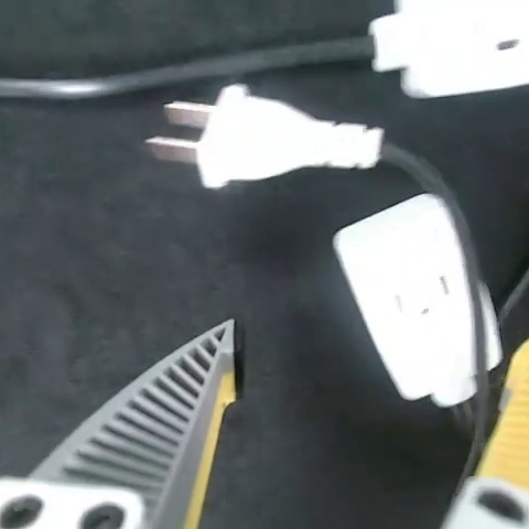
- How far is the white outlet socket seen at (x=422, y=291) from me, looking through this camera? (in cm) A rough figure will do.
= 13
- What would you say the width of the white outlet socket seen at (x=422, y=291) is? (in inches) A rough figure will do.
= 1
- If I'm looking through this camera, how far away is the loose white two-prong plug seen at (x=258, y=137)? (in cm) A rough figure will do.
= 12
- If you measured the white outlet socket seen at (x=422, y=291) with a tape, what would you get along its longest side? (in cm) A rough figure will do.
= 6
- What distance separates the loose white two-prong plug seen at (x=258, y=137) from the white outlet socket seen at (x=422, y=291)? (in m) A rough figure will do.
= 0.06
